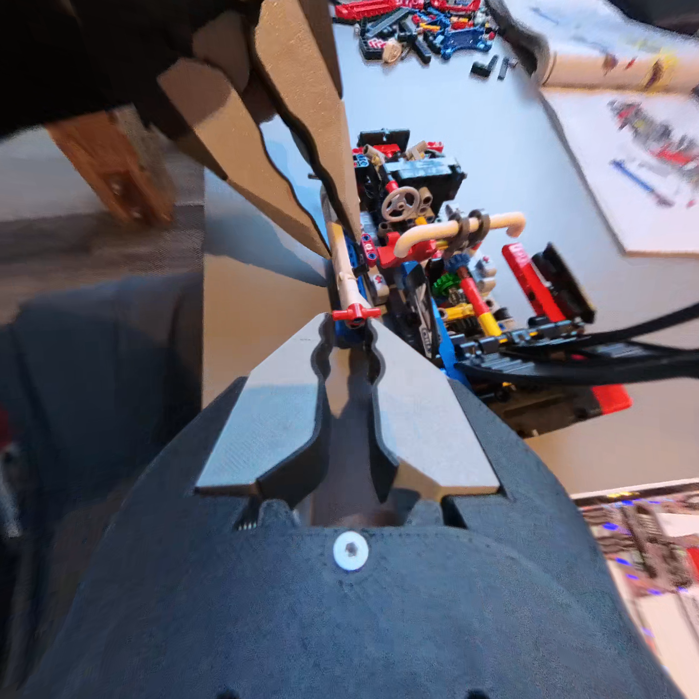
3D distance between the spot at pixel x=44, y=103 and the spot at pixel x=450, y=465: 22.5 cm
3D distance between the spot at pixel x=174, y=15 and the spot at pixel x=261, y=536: 17.7 cm
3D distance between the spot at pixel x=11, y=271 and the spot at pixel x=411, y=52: 133.5 cm
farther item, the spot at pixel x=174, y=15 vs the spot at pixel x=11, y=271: the spot at pixel x=11, y=271
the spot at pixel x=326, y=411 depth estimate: 16.1 cm
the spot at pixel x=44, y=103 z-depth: 13.5 cm
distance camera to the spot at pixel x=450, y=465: 6.8 cm
